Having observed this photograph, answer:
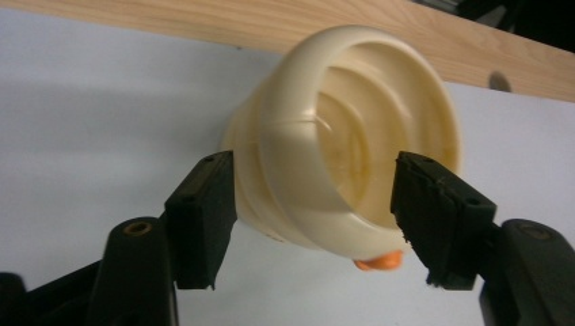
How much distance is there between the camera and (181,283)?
75mm

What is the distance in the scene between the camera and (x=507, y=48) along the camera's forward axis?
373 mm

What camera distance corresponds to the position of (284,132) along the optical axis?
0.107 m

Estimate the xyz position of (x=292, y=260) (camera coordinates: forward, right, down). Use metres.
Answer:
(0.201, 0.003, 0.066)

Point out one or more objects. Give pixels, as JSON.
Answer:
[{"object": "cup", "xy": [339, 136]}]

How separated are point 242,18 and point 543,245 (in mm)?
229

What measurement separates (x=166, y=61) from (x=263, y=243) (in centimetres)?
13.1

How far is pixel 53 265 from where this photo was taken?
5.80 inches

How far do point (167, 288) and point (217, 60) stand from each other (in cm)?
17.3

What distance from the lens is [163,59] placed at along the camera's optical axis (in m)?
0.182

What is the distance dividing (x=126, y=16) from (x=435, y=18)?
31.2cm

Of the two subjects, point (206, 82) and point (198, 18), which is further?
point (198, 18)

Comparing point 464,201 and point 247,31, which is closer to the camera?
point 464,201

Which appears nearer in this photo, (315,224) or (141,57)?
(315,224)

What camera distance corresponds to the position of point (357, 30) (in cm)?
12.3

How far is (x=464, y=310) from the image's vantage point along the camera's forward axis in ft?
0.864

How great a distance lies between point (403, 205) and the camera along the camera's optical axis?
9.8 cm

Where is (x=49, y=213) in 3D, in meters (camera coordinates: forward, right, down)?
(0.149, -0.122, 0.026)
